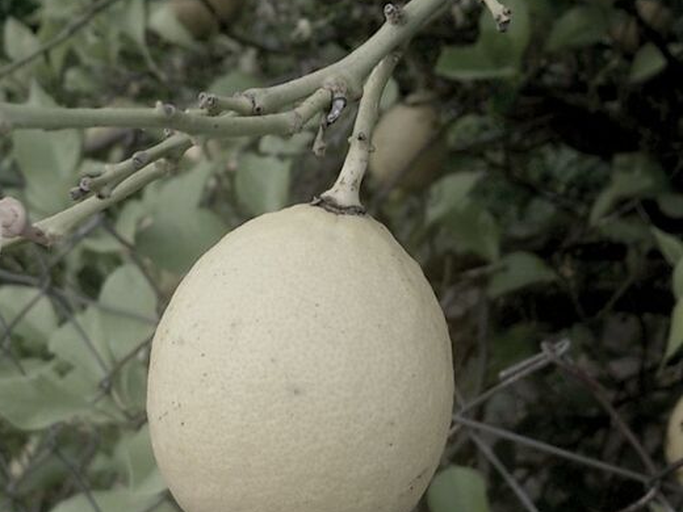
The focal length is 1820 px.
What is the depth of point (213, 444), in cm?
41.3
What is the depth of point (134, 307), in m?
0.740
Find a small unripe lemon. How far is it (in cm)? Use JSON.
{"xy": [301, 387], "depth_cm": 40.3}
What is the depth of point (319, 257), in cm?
40.9
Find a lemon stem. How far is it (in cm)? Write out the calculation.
Pixel: (360, 139)
Edge pixels: (338, 212), (394, 50)
Size in pixels = sqrt((394 - 338)**2 + (212 - 50)**2) = 171 px
Actual size ~ 3.9 cm
Distance from the camera = focal length * actual size / size in pixels = 1820 * 3.9 / 171 = 41.5 cm
